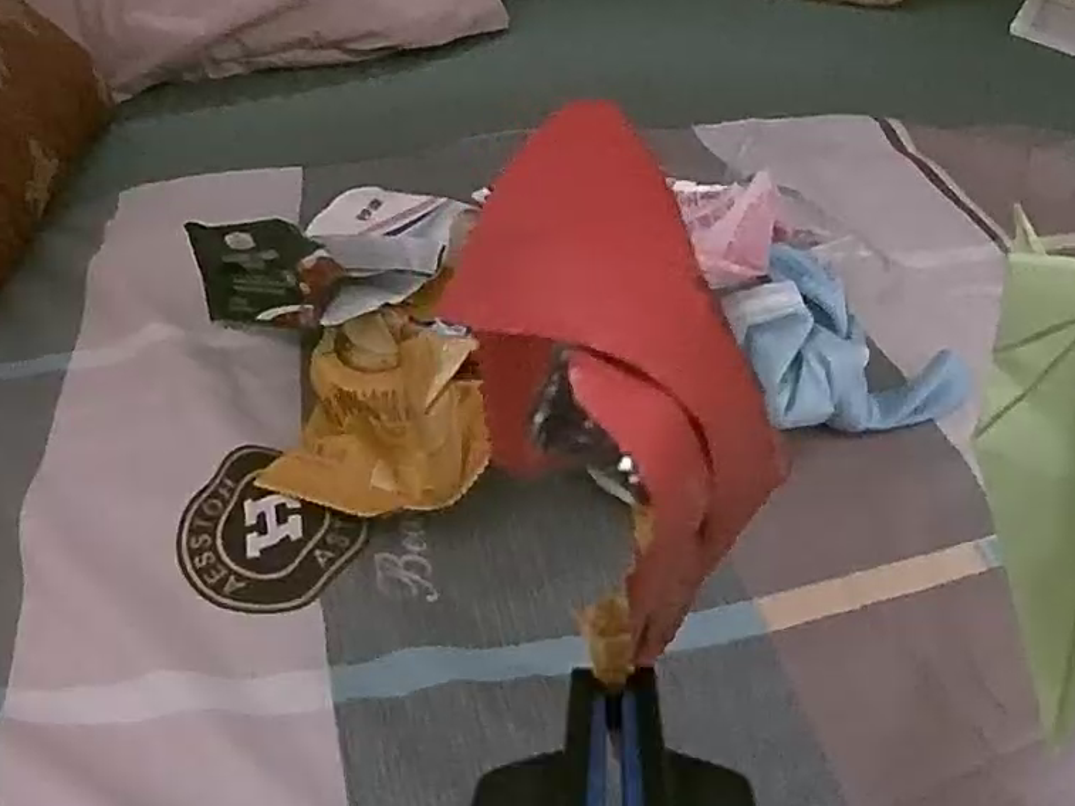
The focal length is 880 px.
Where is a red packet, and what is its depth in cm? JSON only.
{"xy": [582, 260], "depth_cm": 10.8}
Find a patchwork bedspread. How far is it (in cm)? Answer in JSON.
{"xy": [101, 690], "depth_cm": 26.1}
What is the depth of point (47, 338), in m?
0.394
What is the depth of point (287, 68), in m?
0.667
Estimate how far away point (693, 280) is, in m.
0.109
